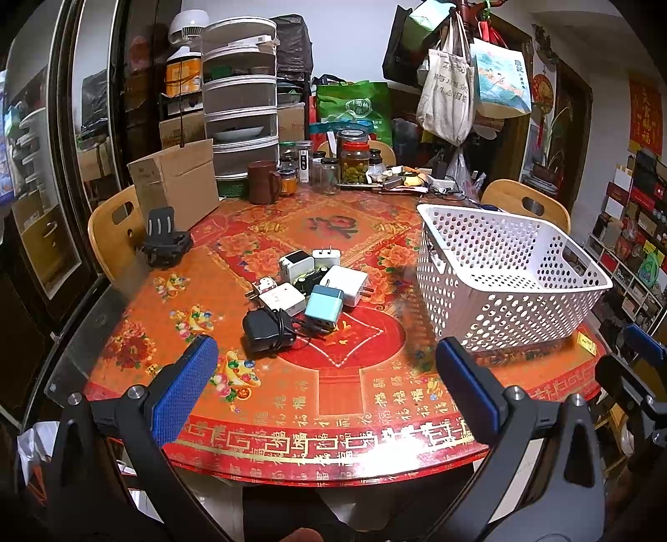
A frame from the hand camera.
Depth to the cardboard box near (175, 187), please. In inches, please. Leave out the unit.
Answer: 19.5
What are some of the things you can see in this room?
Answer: There are plug adapters, a white basket, a cardboard box, a brown mug, jars, wooden chairs and hanging bags around a red patterned table.
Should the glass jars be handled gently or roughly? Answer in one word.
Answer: Gently
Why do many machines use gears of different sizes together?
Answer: Meshing gears of different sizes lets a machine trade speed for turning force, or the other way round.
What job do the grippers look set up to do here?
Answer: They seem set up to pick up the pile of plug adapters, perhaps to put them in the basket.
